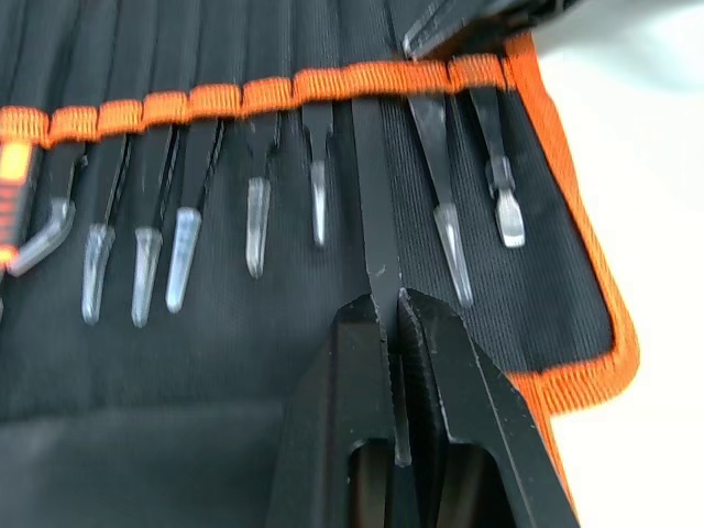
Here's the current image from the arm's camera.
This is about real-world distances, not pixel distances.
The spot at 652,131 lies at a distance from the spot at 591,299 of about 6.2 centimeters.
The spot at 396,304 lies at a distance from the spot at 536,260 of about 3.9 centimeters.
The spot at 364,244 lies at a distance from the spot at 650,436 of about 7.9 centimeters.
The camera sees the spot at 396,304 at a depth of 10.2 centimeters.
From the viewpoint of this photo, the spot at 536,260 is 11.0 centimeters away.
